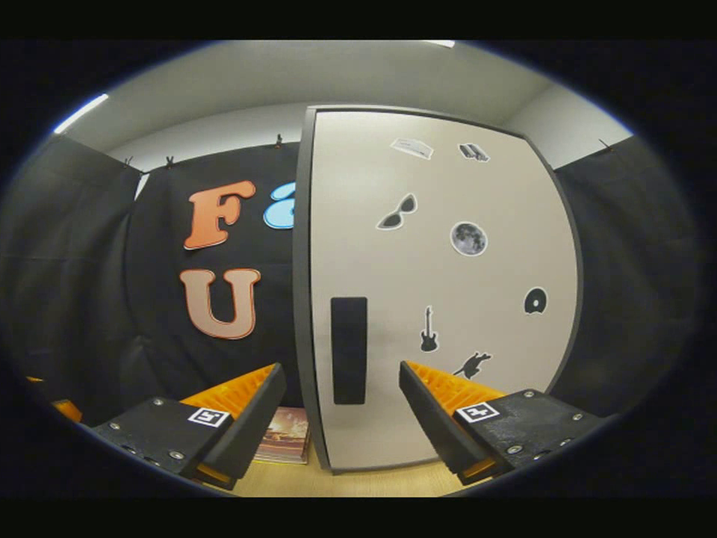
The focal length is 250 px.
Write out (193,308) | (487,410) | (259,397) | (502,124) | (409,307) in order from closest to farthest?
(487,410)
(259,397)
(409,307)
(193,308)
(502,124)

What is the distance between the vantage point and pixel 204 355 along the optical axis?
75.4 cm

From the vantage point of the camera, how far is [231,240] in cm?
75.8

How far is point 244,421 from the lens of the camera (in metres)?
0.067

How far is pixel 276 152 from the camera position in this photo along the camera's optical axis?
2.712ft

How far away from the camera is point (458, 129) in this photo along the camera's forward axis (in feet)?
0.921

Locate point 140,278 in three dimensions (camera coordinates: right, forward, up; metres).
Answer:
(-0.938, 0.700, -0.038)

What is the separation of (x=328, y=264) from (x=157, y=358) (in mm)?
1053

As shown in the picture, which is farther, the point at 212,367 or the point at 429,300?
the point at 212,367

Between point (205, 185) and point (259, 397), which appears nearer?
point (259, 397)

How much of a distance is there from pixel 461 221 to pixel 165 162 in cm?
141.6

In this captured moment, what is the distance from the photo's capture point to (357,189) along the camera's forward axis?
0.249 meters

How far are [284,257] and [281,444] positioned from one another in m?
0.663

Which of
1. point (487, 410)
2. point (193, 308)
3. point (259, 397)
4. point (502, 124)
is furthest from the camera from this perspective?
point (502, 124)

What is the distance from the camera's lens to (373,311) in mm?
234

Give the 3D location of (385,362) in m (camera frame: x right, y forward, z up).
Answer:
(0.031, 0.232, -0.111)

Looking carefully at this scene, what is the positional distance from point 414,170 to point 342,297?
7.34 inches

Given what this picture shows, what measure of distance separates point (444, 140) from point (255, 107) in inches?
79.23

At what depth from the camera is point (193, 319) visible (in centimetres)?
74.5

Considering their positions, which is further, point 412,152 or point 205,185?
point 205,185

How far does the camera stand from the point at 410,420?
23.7 cm

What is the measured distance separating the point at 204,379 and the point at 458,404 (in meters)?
1.078

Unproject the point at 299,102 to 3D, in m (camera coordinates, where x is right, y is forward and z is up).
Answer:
(-0.441, 1.477, 1.587)
